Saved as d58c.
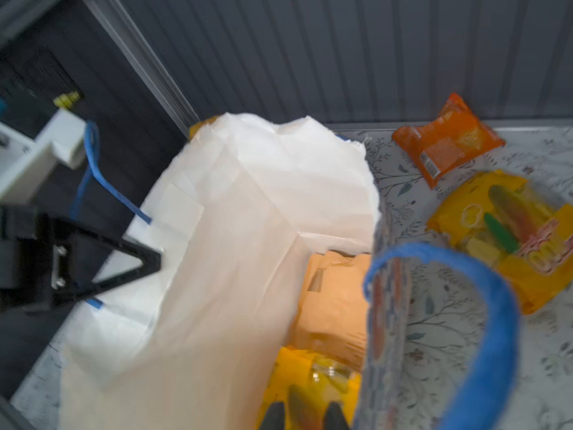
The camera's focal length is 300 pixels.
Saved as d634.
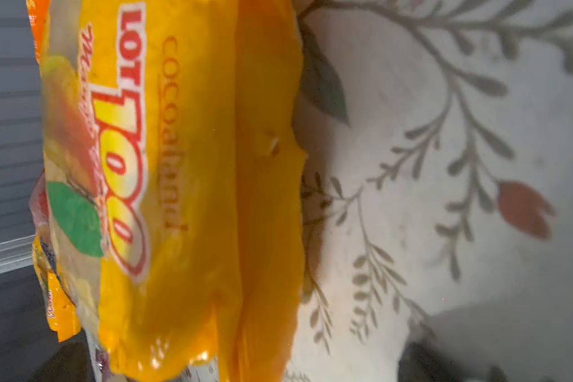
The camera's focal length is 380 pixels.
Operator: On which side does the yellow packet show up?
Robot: left
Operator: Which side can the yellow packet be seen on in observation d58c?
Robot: right
